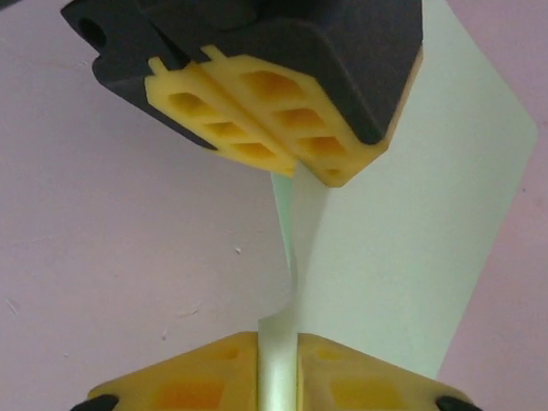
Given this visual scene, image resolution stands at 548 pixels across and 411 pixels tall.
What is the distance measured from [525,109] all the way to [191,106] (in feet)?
0.61

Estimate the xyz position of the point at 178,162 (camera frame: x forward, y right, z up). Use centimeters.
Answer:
(14.9, -3.4, 1.5)

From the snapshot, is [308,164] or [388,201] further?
[388,201]

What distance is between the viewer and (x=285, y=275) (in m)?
0.15

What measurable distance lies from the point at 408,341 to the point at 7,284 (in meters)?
0.13

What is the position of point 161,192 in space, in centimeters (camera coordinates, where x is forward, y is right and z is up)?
(14.4, -3.9, 0.5)

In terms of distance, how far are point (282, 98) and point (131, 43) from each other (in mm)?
30

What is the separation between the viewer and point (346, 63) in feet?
0.21

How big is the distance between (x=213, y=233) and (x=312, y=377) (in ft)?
0.27

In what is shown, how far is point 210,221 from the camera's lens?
0.476 ft

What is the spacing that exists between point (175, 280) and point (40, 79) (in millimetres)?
86

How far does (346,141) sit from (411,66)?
0.02m

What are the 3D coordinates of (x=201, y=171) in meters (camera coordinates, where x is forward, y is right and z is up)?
(0.150, -0.026, 0.012)

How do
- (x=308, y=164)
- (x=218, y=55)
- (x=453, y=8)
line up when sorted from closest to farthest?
(x=218, y=55) → (x=308, y=164) → (x=453, y=8)

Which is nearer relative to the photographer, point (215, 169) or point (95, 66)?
point (95, 66)

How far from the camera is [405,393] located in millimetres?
65

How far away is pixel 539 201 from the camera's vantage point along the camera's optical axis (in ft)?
0.62

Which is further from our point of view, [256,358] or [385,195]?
[385,195]

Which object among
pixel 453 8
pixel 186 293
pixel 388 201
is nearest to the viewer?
pixel 186 293

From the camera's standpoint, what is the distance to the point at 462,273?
0.17 meters

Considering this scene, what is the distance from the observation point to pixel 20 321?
121 mm

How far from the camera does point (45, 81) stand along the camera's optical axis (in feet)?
0.47

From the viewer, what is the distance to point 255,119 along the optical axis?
9.0 centimetres
